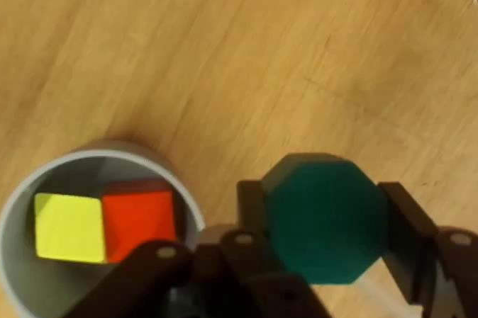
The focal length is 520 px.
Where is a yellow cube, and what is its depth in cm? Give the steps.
Pixel: (70, 228)
Endpoints: (33, 225), (103, 231)
Size in the image = √((103 − 33)² + (231 − 225)²) = 70 px
True size ≈ 3.0 cm
Depth = focal length × true size ÷ size in the image = 520 × 3.0 ÷ 70 = 22.3 cm
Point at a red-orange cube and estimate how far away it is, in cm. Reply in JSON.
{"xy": [139, 219], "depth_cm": 23.7}
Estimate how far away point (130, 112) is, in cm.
26.2
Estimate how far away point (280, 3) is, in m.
0.26
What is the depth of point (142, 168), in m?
0.26
